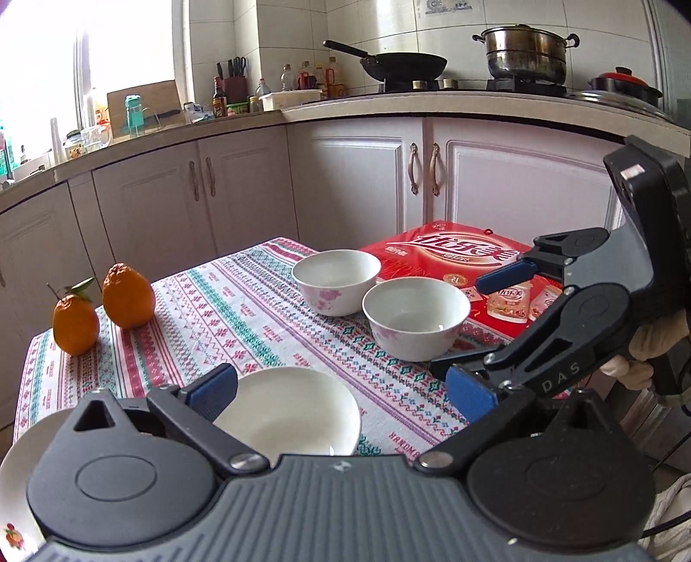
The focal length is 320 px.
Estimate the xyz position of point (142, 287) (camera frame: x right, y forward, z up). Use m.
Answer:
(-0.277, 0.385, 0.005)

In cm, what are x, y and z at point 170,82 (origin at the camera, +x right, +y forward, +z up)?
(-80.8, 112.4, 98.3)

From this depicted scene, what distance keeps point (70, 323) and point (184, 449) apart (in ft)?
1.36

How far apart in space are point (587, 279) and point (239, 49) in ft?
5.82

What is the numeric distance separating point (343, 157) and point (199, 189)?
51.1 centimetres

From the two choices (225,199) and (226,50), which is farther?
(226,50)

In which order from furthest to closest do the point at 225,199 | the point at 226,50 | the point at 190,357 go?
the point at 226,50
the point at 225,199
the point at 190,357

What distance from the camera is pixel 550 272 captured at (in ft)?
0.65

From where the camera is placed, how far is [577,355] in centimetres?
11.1

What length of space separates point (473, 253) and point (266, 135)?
0.92 meters

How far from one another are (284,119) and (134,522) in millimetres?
1255

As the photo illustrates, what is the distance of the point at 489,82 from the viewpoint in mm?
768

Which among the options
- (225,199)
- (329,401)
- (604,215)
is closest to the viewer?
(329,401)

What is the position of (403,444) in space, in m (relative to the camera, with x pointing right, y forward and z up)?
(0.049, 0.232, -0.122)

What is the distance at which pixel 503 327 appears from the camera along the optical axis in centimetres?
37.4

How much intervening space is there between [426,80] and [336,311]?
3.142 ft

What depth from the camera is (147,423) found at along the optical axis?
8.2 centimetres

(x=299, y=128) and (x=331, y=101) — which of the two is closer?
(x=331, y=101)

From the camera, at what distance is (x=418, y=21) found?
0.99 m

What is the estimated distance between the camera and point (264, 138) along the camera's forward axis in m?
1.10

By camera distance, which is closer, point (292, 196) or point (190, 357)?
point (190, 357)

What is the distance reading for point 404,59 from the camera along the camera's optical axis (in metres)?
0.82

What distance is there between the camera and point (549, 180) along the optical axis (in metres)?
0.58
